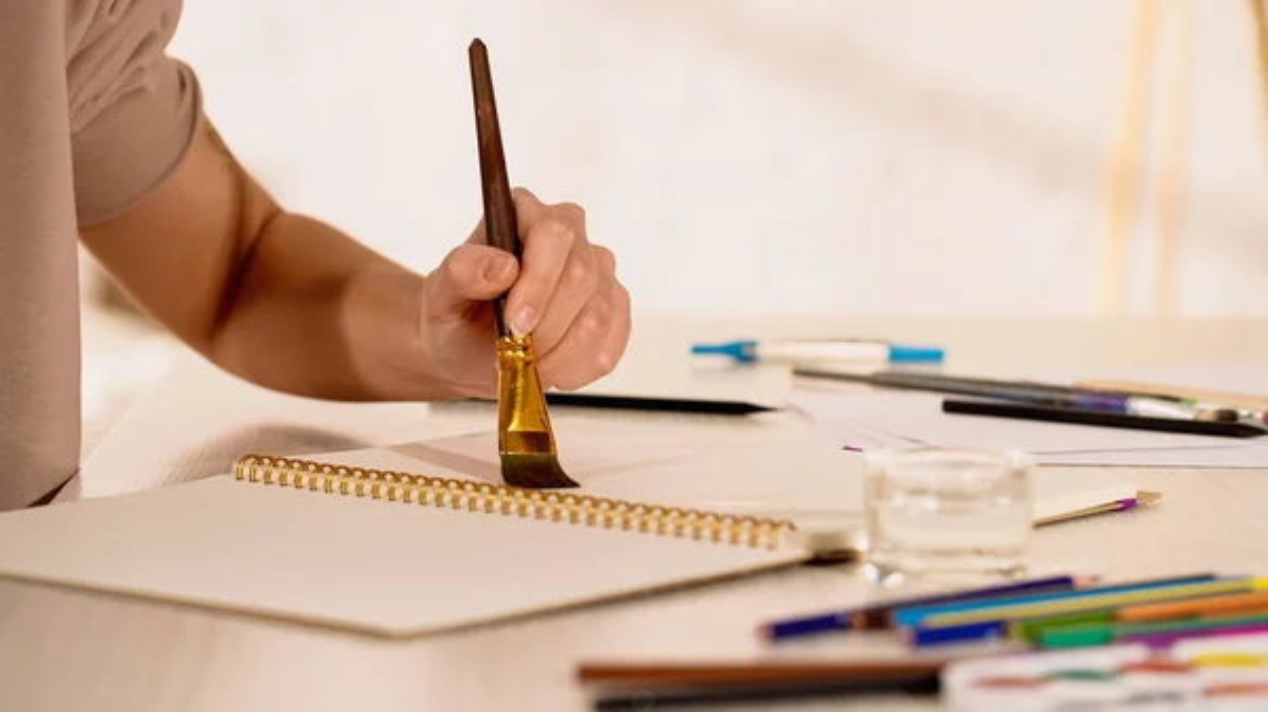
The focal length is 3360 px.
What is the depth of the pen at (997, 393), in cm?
178.6
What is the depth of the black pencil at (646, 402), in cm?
181.9
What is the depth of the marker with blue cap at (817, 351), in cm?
209.6
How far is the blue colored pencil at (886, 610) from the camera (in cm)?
126.4
